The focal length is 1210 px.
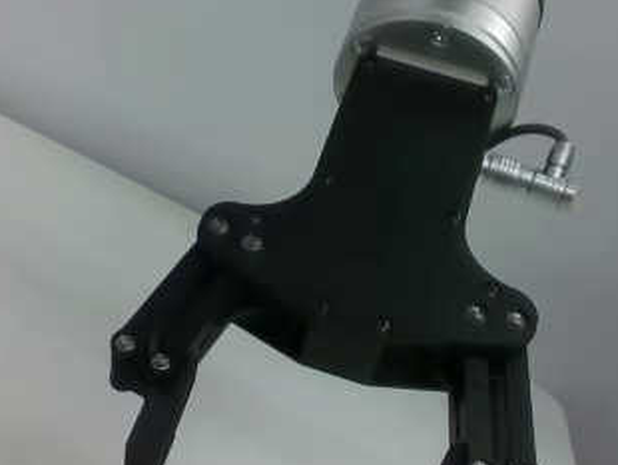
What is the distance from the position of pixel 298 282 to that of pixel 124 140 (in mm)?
571

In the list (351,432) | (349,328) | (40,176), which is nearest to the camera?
(349,328)

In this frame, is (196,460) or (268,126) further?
(268,126)

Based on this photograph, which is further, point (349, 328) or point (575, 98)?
point (575, 98)

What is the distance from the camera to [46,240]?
0.712 meters

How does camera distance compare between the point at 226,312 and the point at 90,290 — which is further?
the point at 90,290

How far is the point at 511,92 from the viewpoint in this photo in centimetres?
35.1

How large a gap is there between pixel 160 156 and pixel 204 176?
35 millimetres

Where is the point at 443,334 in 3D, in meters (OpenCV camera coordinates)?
(0.035, 0.027, 0.323)

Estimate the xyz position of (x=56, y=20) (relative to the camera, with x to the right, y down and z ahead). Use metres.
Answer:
(-0.180, -0.151, 0.859)

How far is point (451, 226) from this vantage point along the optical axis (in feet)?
1.090

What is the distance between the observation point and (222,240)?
0.333 metres

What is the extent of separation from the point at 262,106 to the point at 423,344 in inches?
21.78

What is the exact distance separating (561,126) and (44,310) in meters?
0.391

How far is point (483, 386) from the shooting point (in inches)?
12.83

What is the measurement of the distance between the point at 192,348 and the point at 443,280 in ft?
0.233

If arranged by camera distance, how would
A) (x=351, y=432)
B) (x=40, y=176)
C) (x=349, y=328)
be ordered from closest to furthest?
1. (x=349, y=328)
2. (x=351, y=432)
3. (x=40, y=176)

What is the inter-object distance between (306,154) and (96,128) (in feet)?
0.507

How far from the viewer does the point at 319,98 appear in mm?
854

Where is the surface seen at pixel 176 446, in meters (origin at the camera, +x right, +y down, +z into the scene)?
(-0.062, 0.100, 0.568)

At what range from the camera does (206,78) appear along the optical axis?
0.858 m

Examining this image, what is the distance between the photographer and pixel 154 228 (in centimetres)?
81.1

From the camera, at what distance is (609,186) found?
2.782ft
